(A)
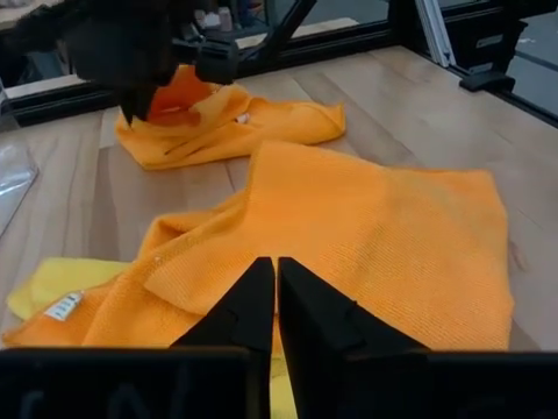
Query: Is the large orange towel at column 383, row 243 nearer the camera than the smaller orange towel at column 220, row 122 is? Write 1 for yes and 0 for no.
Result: 1
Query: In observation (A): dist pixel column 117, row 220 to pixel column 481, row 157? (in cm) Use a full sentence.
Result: The 3D distance between pixel column 117, row 220 and pixel column 481, row 157 comes to 35.5cm.
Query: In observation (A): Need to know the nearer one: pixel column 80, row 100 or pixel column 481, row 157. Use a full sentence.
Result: Between pixel column 80, row 100 and pixel column 481, row 157, the lens is nearest to pixel column 481, row 157.
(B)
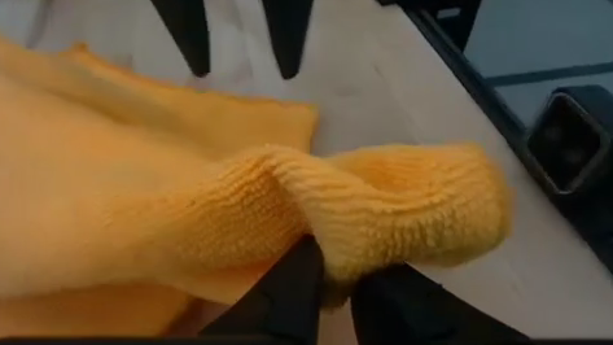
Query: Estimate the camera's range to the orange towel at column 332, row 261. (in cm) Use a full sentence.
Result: The orange towel at column 332, row 261 is at a depth of 8.8cm.
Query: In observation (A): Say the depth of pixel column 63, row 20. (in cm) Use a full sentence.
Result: The z-distance from the camera to pixel column 63, row 20 is 27.5cm.
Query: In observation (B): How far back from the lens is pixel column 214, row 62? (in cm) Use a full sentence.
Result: By my estimate, pixel column 214, row 62 is 34.3cm from the camera.
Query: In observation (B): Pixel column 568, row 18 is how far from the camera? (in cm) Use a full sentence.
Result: Pixel column 568, row 18 has a depth from the camera of 224.8cm.
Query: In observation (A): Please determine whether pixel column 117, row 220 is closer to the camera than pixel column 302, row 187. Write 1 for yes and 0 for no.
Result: 0
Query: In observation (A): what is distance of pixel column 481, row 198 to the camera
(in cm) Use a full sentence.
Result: The estimated depth of pixel column 481, row 198 from the camera is 31.9cm.
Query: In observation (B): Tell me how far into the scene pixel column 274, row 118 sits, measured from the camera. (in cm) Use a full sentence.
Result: Relative to the camera, pixel column 274, row 118 sits at a depth of 28.1cm.
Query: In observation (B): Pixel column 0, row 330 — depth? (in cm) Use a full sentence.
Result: Pixel column 0, row 330 has a depth from the camera of 16.6cm.
